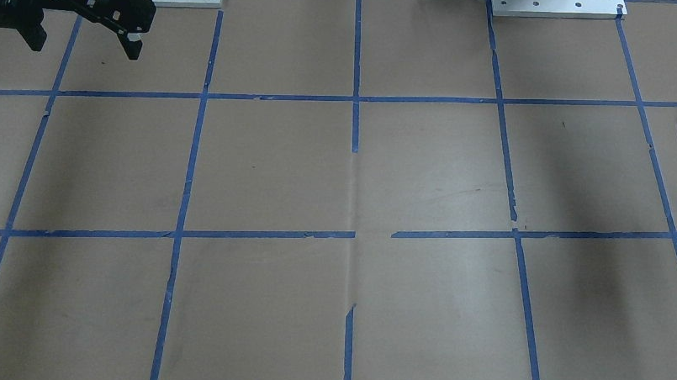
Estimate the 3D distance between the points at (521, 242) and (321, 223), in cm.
29.5
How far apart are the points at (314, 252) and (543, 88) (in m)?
0.472
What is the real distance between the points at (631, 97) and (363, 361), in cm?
61.5
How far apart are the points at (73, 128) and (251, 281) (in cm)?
39.0
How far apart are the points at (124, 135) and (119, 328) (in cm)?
29.8
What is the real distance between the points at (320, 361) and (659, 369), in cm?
44.7
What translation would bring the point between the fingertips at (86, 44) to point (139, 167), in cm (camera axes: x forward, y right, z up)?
33.1, -9.7, -12.9
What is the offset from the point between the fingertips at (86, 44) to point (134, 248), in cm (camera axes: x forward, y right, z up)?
26.9, -7.6, -24.1
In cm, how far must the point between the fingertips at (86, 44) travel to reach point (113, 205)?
37.3
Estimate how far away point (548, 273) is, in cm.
83.7
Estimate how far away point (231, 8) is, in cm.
104.7
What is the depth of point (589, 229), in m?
0.871
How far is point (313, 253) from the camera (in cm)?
83.6
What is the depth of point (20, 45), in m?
0.991
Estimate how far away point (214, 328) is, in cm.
77.7
